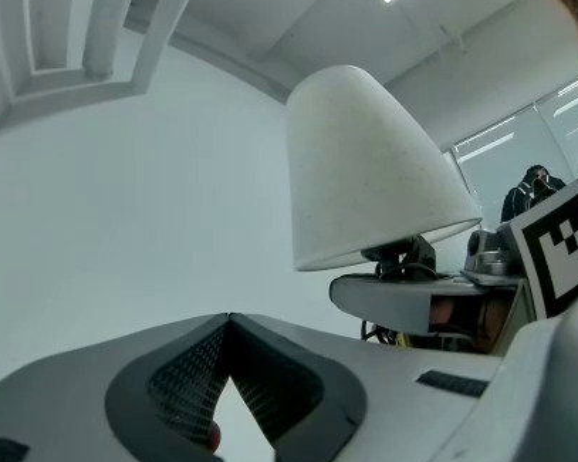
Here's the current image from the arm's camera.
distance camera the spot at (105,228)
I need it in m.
0.536

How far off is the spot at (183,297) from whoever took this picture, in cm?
69.6

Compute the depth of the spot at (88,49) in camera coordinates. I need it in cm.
42.3

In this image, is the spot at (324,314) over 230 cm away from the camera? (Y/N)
N

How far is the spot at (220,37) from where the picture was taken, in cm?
146.3

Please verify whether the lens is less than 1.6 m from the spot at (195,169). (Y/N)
Y

